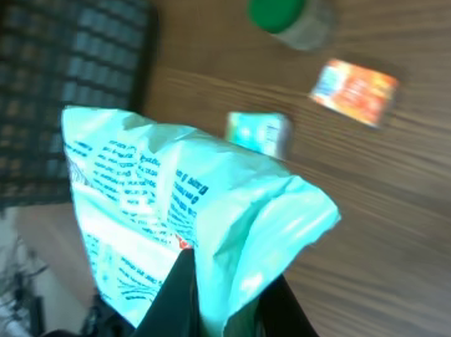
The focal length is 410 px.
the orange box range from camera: 405 mm
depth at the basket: 507 mm
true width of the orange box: 50 mm
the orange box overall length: 78 mm
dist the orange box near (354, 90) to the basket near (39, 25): 391 mm
